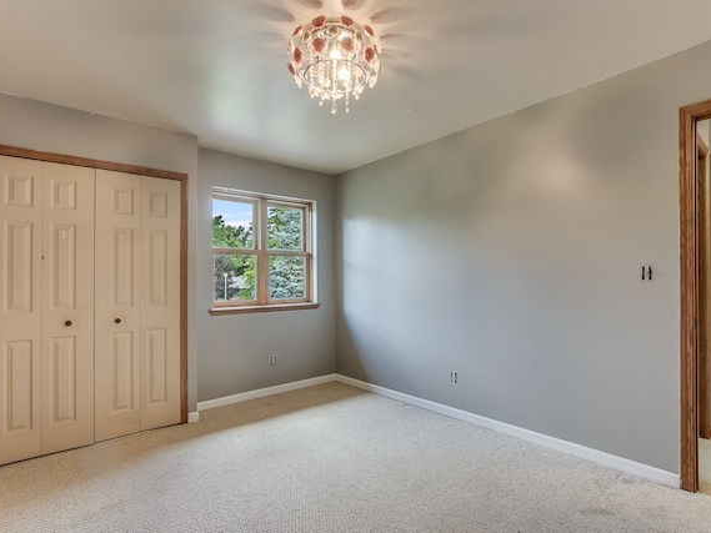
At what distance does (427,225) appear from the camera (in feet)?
12.7

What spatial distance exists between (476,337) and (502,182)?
51.7 inches

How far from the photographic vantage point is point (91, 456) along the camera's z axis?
2.94m

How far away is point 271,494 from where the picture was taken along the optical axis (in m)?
2.36

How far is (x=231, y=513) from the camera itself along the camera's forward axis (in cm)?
218

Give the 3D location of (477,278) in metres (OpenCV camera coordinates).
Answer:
(1.05, 0.11, 3.41)

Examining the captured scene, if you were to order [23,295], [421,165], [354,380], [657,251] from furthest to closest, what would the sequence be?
1. [354,380]
2. [421,165]
3. [23,295]
4. [657,251]

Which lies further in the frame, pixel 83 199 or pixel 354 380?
pixel 354 380

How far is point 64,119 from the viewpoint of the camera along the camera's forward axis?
3067 millimetres

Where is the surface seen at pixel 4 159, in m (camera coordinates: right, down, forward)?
(-2.41, -0.74, 2.84)

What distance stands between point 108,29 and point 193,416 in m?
2.99

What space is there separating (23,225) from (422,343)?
3.33 meters

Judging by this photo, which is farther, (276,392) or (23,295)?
(276,392)

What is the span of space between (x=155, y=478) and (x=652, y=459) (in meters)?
3.09

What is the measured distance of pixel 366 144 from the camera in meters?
3.90

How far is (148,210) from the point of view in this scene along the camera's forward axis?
11.3 feet

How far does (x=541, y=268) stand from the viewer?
9.79 feet

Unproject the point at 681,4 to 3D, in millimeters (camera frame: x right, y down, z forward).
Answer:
(1539, -1238, 1853)

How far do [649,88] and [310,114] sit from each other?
228cm

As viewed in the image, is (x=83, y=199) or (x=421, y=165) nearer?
(x=83, y=199)

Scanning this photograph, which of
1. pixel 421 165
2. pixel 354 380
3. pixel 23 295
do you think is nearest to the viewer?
pixel 23 295

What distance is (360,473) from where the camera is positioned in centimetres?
260

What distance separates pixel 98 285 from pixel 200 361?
1.21 metres
